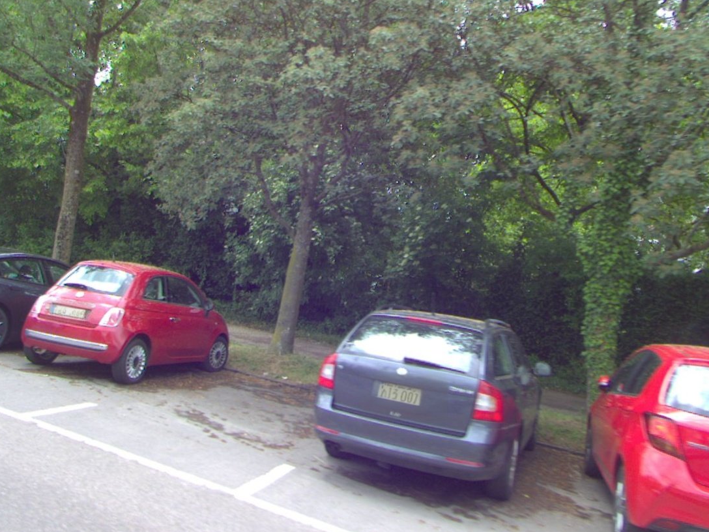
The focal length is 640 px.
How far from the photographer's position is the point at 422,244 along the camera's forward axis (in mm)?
15657

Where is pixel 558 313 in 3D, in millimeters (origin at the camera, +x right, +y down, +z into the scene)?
(4588, 1036, 14757)

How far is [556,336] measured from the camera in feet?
48.1

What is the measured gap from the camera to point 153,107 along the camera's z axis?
11.1 metres

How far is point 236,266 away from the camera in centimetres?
1817

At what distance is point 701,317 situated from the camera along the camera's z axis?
12604 millimetres

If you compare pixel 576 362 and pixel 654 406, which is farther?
pixel 576 362

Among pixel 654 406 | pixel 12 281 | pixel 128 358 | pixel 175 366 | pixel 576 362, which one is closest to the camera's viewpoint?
pixel 654 406

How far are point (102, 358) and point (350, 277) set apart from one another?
30.9 feet

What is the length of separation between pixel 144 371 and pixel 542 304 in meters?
9.47

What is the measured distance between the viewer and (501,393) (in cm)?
502

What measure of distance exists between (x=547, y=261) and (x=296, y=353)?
6.17 metres

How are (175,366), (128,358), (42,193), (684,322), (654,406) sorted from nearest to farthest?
(654,406)
(128,358)
(175,366)
(684,322)
(42,193)

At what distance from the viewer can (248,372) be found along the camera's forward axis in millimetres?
10445

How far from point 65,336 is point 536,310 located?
1037 centimetres

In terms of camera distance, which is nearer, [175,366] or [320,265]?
[175,366]

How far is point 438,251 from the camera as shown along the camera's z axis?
1676cm

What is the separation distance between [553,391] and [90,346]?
9132 millimetres

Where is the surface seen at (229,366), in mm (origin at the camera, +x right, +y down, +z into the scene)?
(-2123, 1642, 10723)

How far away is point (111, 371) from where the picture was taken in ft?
28.9

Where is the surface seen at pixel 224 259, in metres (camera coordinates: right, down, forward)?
(-3.87, -0.18, 18.90)

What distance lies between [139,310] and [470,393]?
4.98m

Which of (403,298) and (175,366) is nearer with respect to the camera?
(175,366)
